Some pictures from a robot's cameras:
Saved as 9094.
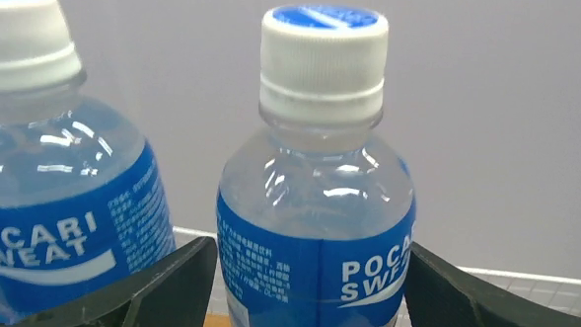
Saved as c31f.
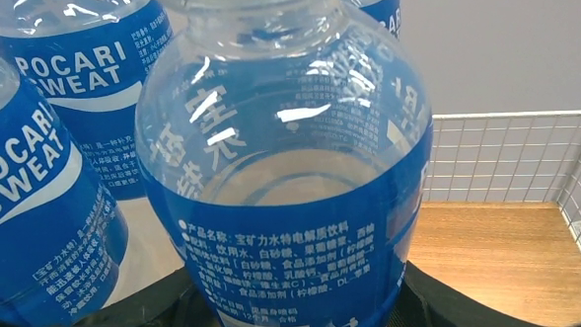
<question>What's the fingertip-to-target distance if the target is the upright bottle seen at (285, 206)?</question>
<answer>~0.090m</answer>
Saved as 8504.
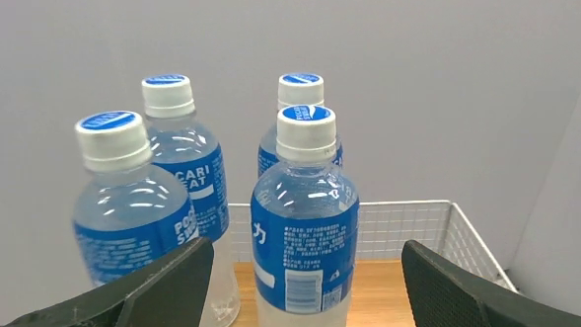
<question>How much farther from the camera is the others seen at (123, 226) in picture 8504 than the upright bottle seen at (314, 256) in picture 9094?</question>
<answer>0.086m</answer>
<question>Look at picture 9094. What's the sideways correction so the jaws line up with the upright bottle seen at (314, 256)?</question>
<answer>right 0.003m</answer>
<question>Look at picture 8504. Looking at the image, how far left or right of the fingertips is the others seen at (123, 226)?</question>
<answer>left 0.086m</answer>
